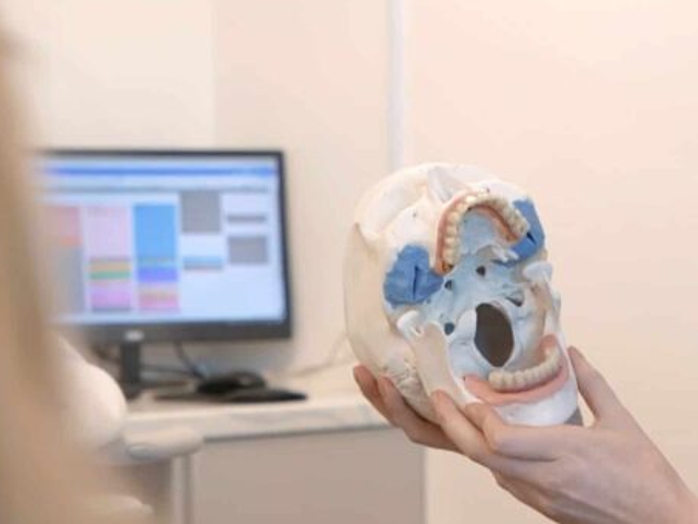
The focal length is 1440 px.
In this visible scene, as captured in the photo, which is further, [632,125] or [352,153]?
[352,153]

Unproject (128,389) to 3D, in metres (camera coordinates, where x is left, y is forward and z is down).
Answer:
(0.46, 3.14, 0.27)

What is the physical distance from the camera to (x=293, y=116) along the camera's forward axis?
10.8 ft

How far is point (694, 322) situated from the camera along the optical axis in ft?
8.06

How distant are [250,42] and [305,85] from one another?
21cm

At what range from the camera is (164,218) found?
3.15m

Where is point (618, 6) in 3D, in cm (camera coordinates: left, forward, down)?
(-48, 255, -46)

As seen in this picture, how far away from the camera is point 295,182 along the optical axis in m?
3.29

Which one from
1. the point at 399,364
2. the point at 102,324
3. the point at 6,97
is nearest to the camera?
the point at 6,97

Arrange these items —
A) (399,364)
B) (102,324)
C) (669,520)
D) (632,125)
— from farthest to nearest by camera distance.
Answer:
(102,324)
(632,125)
(399,364)
(669,520)

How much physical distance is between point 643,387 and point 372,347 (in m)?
1.08

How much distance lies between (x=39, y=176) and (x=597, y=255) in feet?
7.23

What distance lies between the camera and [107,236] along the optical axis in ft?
10.3

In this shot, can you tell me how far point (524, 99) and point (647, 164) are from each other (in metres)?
0.35

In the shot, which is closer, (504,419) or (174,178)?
(504,419)

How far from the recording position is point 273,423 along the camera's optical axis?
291cm

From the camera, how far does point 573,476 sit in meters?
1.34

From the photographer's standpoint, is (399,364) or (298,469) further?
(298,469)

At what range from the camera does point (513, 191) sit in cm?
166

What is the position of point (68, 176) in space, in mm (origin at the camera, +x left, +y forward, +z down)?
(585, 3106, -180)

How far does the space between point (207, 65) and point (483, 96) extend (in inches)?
33.6

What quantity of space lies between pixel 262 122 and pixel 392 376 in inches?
71.7

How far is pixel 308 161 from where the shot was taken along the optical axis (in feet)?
10.7
